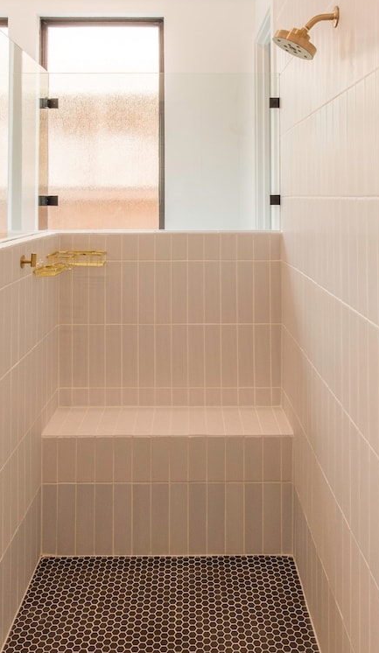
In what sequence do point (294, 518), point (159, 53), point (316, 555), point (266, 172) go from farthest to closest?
point (159, 53) → point (266, 172) → point (294, 518) → point (316, 555)

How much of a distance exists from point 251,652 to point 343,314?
936mm

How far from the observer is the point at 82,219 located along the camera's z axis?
8.78ft

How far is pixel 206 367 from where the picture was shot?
2624 millimetres

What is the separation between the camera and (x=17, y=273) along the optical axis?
1.98 meters

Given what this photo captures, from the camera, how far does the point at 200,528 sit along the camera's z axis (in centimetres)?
232

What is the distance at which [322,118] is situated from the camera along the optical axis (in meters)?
1.70

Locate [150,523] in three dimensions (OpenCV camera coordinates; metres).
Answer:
(-0.13, 0.67, 2.32)

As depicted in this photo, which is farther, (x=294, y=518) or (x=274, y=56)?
(x=274, y=56)

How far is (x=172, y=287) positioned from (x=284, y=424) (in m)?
0.67

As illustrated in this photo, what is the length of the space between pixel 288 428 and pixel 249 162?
1.07 metres

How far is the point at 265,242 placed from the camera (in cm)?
259

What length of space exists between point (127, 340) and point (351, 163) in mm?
1409

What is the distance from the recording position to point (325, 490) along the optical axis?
1745 millimetres

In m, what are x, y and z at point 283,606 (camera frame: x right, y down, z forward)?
(0.28, 0.82, 2.00)

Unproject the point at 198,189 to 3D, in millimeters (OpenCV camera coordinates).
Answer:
(35, -545, 2648)

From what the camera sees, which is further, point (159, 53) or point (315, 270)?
point (159, 53)

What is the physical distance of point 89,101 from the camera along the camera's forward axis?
2.66m

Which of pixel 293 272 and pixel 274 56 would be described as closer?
pixel 293 272

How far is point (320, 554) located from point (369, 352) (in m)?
0.76

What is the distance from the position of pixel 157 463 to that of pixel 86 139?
4.28 feet

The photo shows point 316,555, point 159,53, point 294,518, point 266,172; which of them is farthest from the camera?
point 159,53

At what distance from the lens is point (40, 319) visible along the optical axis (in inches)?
90.9
